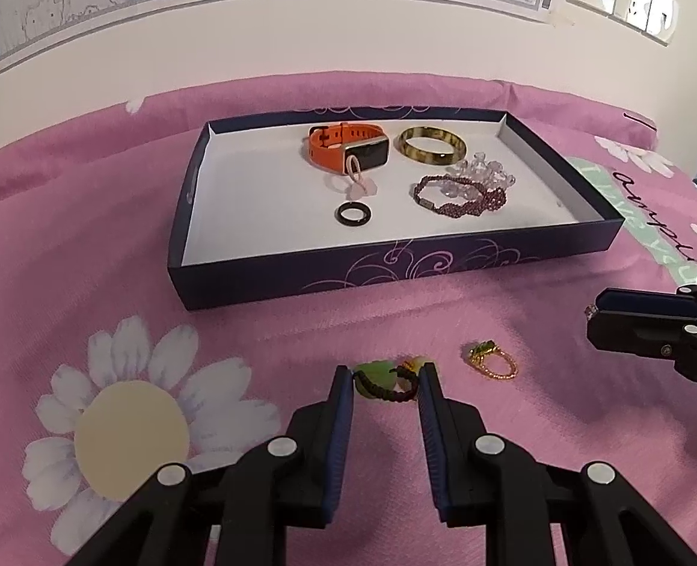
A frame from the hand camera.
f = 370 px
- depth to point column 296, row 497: 6.9 centimetres
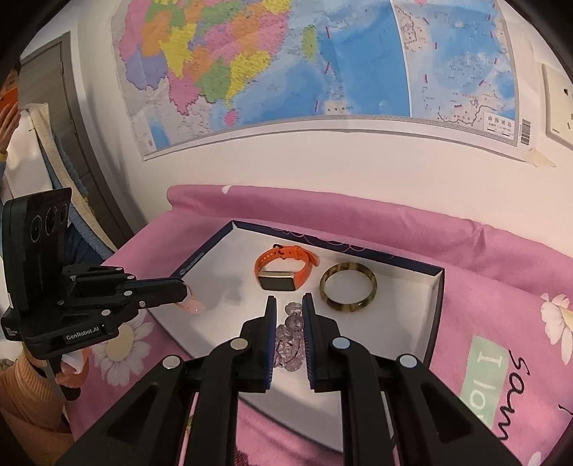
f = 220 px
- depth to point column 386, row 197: 26.6 centimetres
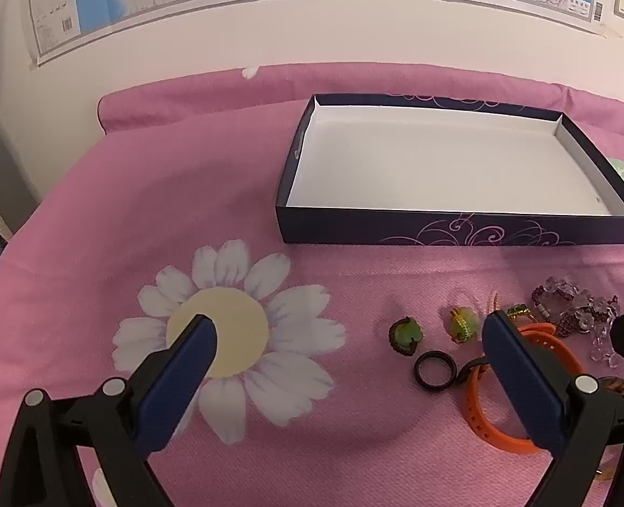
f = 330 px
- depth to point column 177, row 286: 20.6 centimetres
